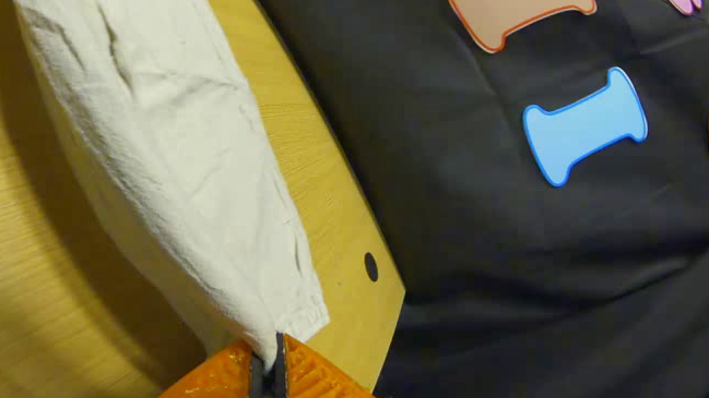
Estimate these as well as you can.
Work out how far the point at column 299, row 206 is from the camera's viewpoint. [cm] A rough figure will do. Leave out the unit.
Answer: 43
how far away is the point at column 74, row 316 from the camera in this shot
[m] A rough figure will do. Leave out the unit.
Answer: 0.13
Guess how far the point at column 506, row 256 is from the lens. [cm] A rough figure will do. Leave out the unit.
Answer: 66
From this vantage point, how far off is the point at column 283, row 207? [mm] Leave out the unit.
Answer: 383
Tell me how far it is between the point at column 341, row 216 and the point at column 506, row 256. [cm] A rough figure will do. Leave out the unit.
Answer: 37
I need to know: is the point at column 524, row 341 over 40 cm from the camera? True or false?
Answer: True.
